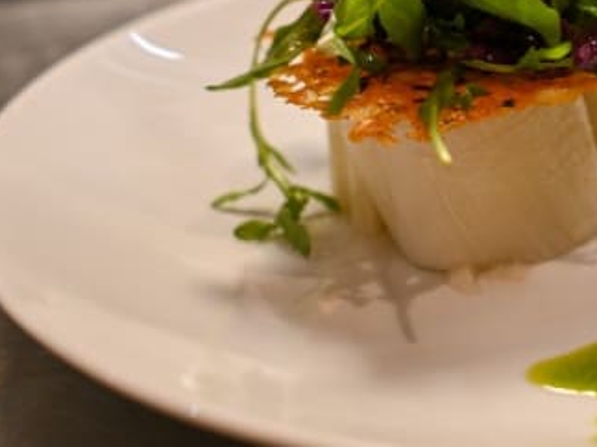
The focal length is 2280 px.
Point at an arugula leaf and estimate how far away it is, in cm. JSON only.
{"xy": [274, 161], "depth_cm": 47.3}
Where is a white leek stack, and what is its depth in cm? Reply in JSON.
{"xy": [481, 187], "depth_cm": 43.2}
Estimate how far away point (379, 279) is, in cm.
42.8
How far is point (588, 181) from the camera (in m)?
0.45
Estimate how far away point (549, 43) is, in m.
0.42
